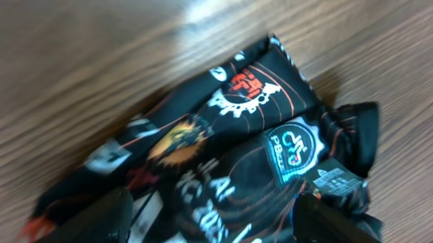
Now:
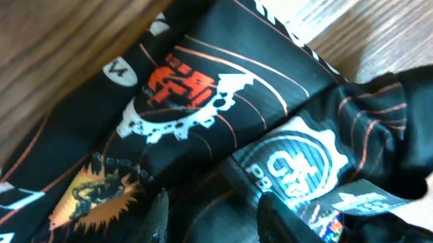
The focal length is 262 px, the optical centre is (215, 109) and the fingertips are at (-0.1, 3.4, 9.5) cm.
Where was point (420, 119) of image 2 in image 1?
[362, 129]
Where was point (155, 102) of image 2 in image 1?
[232, 89]
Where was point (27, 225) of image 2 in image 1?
[139, 151]
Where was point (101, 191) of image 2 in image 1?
[187, 137]
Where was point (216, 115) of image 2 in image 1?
[257, 106]
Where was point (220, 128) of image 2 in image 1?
[257, 115]
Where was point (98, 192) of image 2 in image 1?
[184, 138]
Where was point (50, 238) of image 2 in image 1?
[144, 165]
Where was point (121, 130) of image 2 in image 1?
[210, 102]
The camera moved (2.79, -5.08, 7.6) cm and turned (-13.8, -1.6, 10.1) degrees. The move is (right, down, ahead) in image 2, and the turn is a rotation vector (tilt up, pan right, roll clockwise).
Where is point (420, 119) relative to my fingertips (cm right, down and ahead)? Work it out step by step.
Same point in image 1: (362, 129)
Lens distortion: small
Corrected for the turn = (362, 129) rotated by (13.8, 1.6, -10.1) degrees = (371, 38)
Shift in y = 38 − 119 = -81 px
Pixels from centre = 38 − 109 = -71 px
Depth = (focal length × move down − pixels from centre × move ahead) ÷ shift = (262 × (-5.08) − (-71) × 7.6) ÷ (-81) = (-1330.96 − (-539.6)) ÷ (-81) = -791.36 ÷ (-81) = 9.8 cm
Right of the camera ≈ 7.8 cm
Down from the camera ≈ 0.4 cm
Offset = (right, down, depth) − fingertips = (7.8, 0.4, 9.8) − (-0.1, 3.4, 9.5) = (7.9, -3.0, 0.3) cm
Between the fingers? no
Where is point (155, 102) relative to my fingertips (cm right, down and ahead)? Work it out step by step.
Same point in image 1: (232, 89)
Lens distortion: small
Corrected for the turn = (232, 89) rotated by (13.8, 1.6, -10.1) degrees = (231, 20)
Shift in y = 20 − 102 = -82 px
Pixels from centre = 20 − 109 = -89 px
Depth = (focal length × move down − pixels from centre × move ahead) ÷ shift = (262 × (-5.08) − (-89) × 7.6) ÷ (-82) = (-1330.96 − (-676.4)) ÷ (-82) = -654.56 ÷ (-82) = 8.0 cm
Right of the camera = (x − centre x) × depth ÷ focal length = (155 − 215) × 8.0 ÷ 262 = -1.8 cm
Down from the camera = (y − centre y) × depth ÷ focal length = (102 − 109) × 8.0 ÷ 262 = -0.2 cm
Offset = (right, down, depth) − fingertips = (-1.8, -0.2, 8.0) − (-0.1, 3.4, 9.5) = (-1.7, -3.6, -1.5) cm
Between the fingers? no
